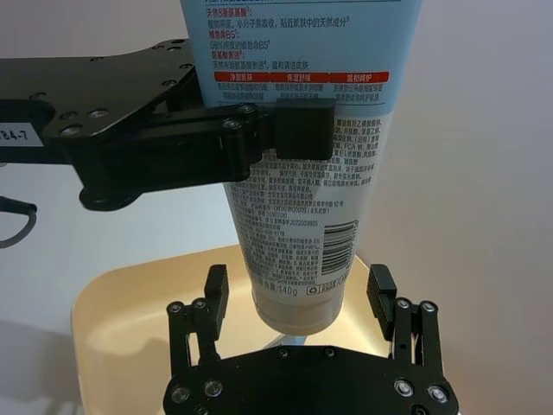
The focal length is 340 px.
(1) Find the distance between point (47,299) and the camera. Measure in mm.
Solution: Roughly 379 mm.
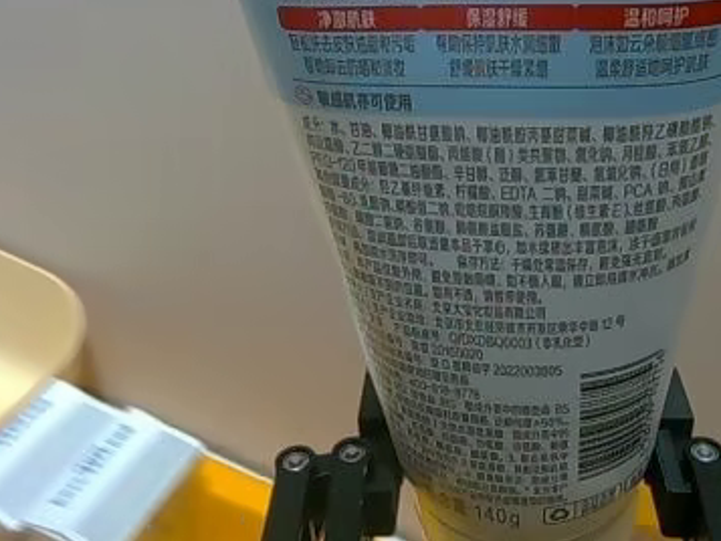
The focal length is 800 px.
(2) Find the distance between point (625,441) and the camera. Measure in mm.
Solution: Roughly 132 mm.
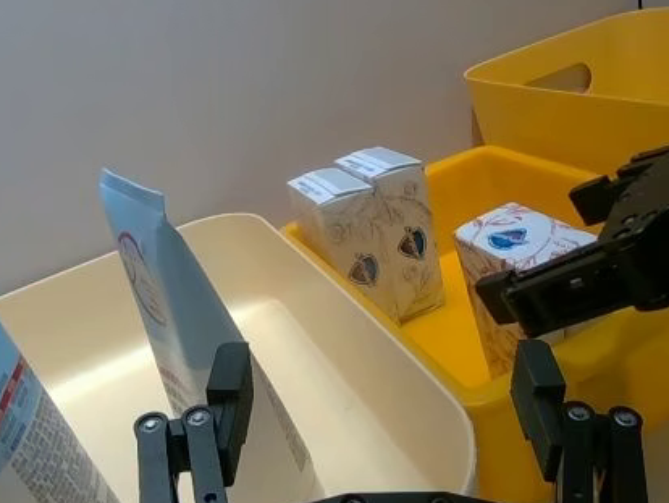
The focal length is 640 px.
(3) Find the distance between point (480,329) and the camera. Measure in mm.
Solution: Roughly 311 mm.
